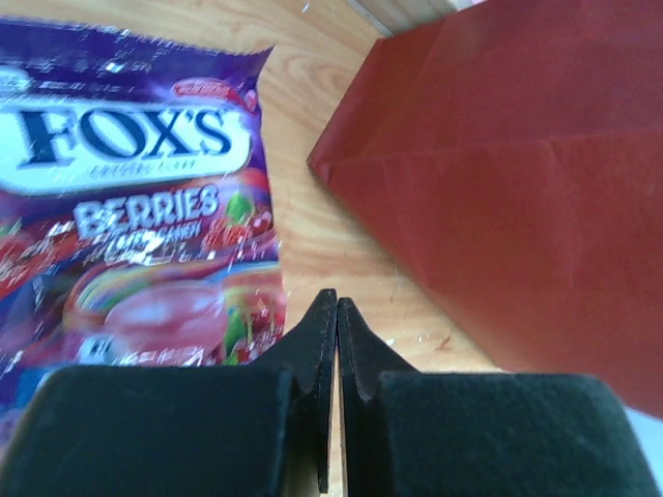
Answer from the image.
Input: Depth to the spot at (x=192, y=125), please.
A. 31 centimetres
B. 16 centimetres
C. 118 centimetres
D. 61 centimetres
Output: B
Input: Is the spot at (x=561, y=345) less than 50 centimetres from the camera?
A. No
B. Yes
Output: B
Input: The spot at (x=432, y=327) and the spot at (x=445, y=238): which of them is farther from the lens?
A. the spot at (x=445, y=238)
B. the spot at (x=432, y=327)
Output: B
